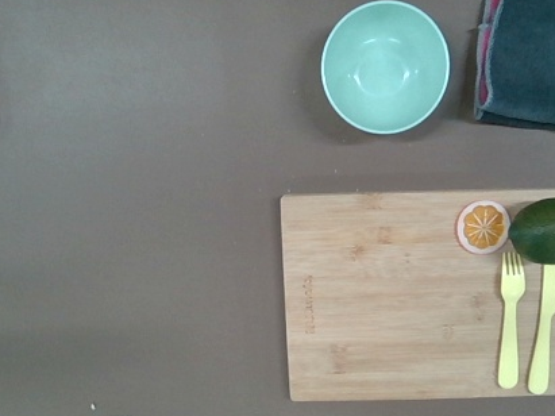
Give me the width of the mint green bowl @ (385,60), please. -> That'd be about 121 millimeters.
